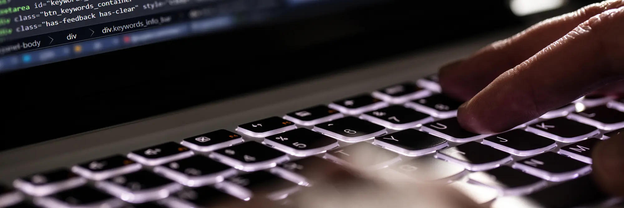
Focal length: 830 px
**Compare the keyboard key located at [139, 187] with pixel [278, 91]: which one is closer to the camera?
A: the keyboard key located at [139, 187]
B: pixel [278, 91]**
A

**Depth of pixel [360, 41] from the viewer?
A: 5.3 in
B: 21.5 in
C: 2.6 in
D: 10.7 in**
D

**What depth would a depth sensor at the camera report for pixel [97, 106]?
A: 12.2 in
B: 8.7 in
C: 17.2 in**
B

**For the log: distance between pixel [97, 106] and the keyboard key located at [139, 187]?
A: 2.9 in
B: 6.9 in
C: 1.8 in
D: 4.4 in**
C

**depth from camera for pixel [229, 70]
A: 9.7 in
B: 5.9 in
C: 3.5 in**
A

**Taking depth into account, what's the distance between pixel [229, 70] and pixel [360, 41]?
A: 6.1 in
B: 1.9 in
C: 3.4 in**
B

